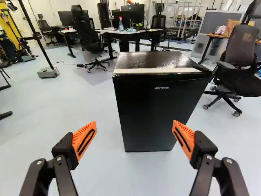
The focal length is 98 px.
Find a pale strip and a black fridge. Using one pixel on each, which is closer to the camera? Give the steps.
Pale strip: at (157, 71), depth ≈ 47.2 cm
Black fridge: at (157, 110), depth ≈ 58.6 cm
Compare the depths: 47.2 < 58.6
Closer to the camera: pale strip
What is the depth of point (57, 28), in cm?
463.3
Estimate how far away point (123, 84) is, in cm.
46.8
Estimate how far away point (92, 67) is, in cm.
240.3
